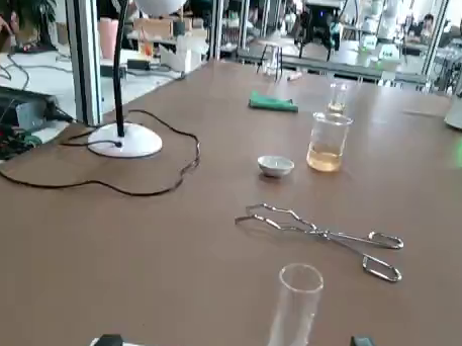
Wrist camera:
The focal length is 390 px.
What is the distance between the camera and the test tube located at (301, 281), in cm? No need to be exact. Judging by eye, the test tube located at (301, 281) is 17 cm from the camera.
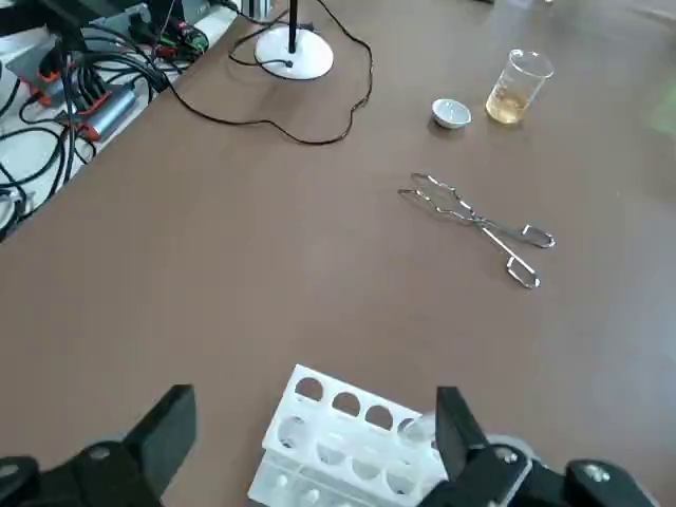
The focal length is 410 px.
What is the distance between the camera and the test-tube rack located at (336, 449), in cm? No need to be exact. Judging by eye, the test-tube rack located at (336, 449) is 32 cm from the camera.
